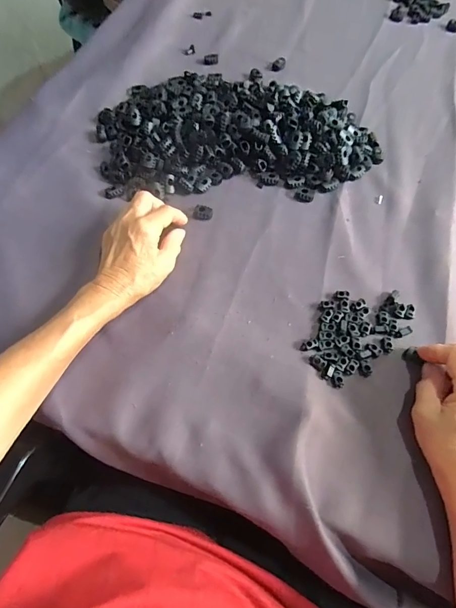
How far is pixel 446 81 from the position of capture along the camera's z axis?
1.883 ft

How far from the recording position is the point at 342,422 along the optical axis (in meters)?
0.339

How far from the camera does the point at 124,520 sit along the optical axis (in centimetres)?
34.5

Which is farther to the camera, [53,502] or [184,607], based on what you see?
[53,502]

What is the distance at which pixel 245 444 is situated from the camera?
0.331 metres

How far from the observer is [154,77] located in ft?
1.879

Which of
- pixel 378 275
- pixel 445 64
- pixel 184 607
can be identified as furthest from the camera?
pixel 445 64

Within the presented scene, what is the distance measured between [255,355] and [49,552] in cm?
24.1

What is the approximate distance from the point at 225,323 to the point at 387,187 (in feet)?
0.895

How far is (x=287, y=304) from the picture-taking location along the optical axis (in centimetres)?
40.1

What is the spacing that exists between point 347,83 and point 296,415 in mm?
502

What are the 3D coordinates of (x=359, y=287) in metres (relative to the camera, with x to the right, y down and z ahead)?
(0.139, -0.018, 0.409)

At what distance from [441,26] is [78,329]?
74.4 cm

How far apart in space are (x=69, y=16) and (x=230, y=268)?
0.911 meters

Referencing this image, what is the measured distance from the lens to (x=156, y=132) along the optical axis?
1.606 feet

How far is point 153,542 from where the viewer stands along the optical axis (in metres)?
0.323

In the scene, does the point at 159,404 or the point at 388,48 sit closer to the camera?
the point at 159,404

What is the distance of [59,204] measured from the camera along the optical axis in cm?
45.7

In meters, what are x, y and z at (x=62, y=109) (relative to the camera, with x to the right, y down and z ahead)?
(-0.226, -0.266, 0.529)

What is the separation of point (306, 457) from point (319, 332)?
0.388ft

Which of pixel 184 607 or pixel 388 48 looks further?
pixel 388 48

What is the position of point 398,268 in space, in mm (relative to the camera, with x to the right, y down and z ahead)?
(184, -38, 419)

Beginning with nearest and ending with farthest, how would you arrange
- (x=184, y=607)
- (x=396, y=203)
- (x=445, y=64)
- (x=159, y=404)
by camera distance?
(x=184, y=607) → (x=159, y=404) → (x=396, y=203) → (x=445, y=64)
